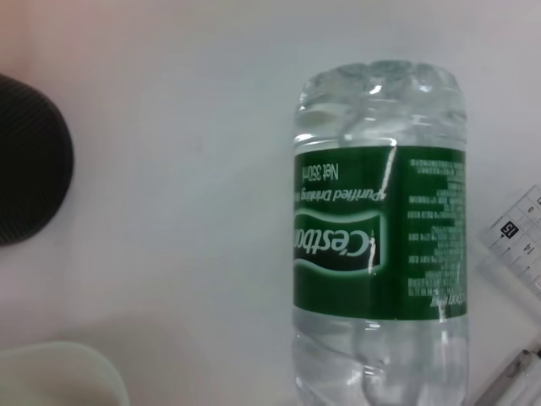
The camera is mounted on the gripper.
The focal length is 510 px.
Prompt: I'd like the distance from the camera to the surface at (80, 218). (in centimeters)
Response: 24.1 cm

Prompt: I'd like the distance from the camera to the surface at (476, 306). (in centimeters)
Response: 21.1 cm

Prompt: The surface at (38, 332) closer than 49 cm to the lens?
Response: yes

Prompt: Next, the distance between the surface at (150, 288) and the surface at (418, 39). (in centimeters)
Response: 15.9 cm

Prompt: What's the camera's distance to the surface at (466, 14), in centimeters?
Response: 21.6 cm

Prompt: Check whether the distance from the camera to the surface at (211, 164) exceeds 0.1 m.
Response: yes

